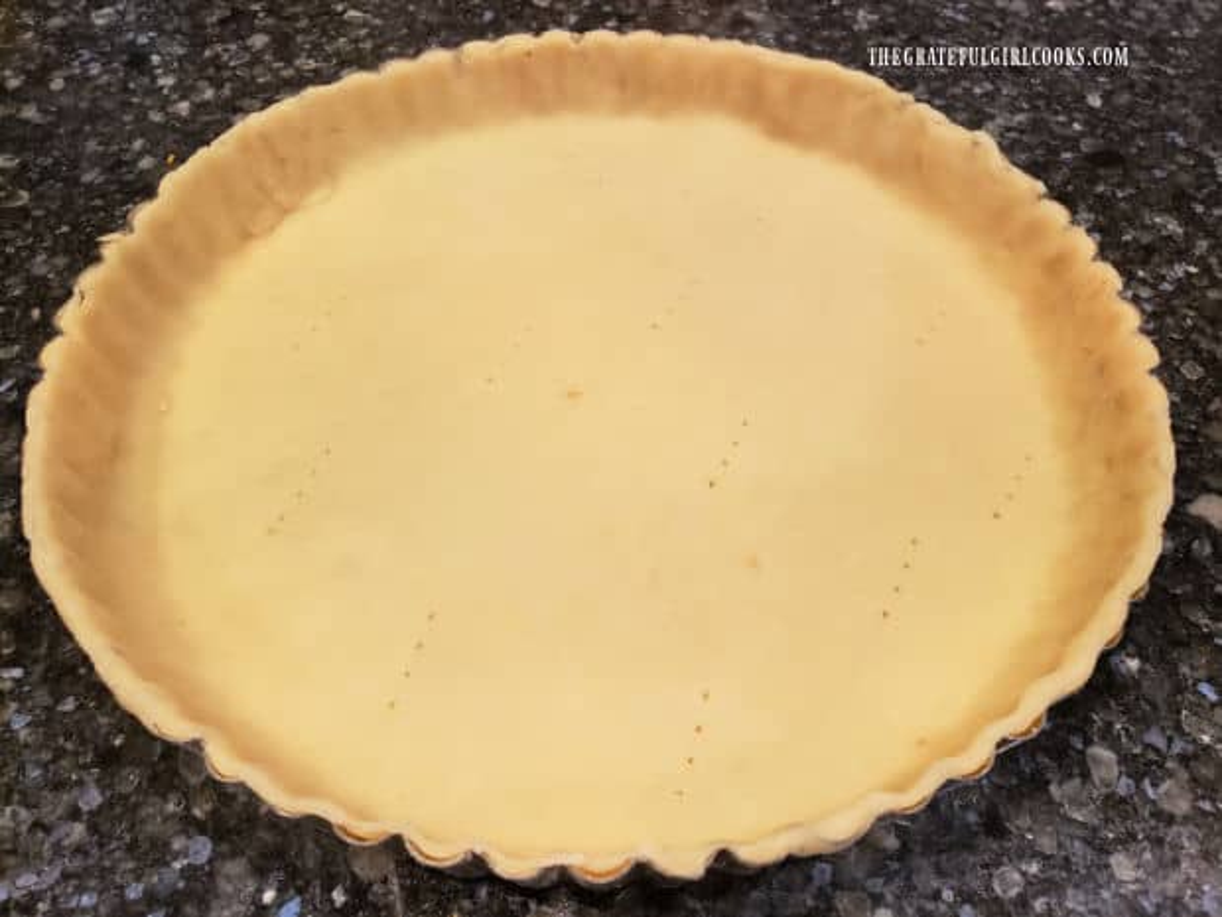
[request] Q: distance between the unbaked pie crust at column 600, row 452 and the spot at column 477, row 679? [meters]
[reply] Looks like 0.068 meters.
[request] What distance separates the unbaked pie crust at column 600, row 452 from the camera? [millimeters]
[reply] Close to 411 millimeters.
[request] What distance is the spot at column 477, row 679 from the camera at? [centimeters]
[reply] Estimated at 37.4 centimeters.
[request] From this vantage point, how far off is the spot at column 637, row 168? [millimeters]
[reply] Estimated at 473 millimeters.
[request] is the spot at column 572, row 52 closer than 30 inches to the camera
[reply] yes
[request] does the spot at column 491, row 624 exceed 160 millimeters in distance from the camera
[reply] yes
